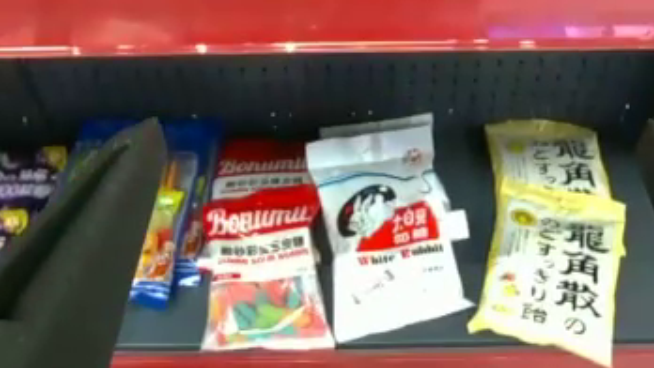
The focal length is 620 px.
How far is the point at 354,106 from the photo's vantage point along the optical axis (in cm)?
74.6

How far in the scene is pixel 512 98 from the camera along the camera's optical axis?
0.733m

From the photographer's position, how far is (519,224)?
2.125ft

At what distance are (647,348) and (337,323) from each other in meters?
0.299

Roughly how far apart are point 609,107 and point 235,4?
598mm

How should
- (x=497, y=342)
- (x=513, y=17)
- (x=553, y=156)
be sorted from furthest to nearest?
1. (x=553, y=156)
2. (x=497, y=342)
3. (x=513, y=17)

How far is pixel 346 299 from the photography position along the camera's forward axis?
60.8 centimetres

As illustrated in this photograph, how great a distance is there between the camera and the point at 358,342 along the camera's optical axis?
598 mm

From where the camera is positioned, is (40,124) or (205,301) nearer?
(205,301)

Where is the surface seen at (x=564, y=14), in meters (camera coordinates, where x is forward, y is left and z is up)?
(0.277, -0.109, 0.078)

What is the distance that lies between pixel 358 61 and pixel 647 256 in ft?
1.244

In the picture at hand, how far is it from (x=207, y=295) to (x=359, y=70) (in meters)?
0.301

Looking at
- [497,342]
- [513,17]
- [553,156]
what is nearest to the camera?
[513,17]

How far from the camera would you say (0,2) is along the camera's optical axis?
28.7 centimetres

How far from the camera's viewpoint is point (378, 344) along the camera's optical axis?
0.595 m

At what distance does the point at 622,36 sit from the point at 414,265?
0.371 m

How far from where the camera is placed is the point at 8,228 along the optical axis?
68.7 centimetres

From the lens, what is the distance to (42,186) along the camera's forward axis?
0.722 metres

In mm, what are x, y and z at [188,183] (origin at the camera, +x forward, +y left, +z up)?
(697, 153, 1)

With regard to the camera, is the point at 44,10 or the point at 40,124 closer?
the point at 44,10

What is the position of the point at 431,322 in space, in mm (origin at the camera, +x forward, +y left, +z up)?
(602, -102, -134)

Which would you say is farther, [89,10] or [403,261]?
[403,261]

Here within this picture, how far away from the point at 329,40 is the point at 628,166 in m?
0.560
